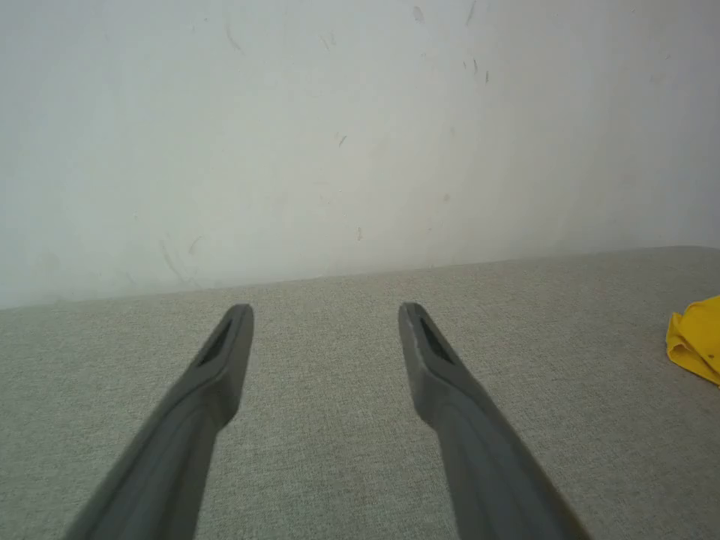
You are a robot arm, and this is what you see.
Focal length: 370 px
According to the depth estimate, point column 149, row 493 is 5.4 centimeters from the camera.
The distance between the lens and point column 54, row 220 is 43.4 centimeters.
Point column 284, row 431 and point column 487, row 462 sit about 18.5 centimeters from each other.
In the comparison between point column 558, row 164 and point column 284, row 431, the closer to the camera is point column 284, row 431.
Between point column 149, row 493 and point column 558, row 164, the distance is 62.3 centimeters.
